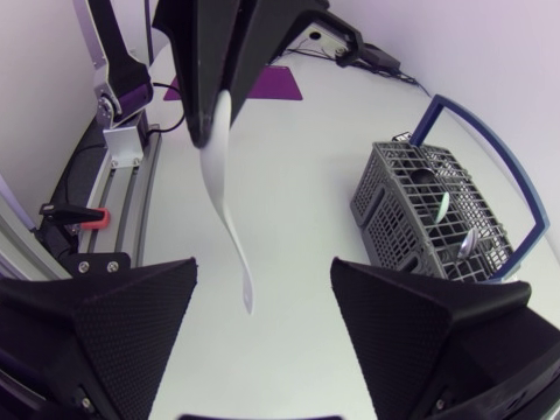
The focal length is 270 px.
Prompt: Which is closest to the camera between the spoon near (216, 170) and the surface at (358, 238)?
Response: Pretty sure it's the spoon near (216, 170).

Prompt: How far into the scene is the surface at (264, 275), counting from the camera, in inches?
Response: It's about 13in away.

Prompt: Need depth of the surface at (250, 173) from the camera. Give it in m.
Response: That's 0.43m.

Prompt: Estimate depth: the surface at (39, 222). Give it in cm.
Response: Around 103cm.

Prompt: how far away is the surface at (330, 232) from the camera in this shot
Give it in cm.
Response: Estimated at 37cm.

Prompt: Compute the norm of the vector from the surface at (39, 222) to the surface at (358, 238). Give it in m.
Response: 1.59m

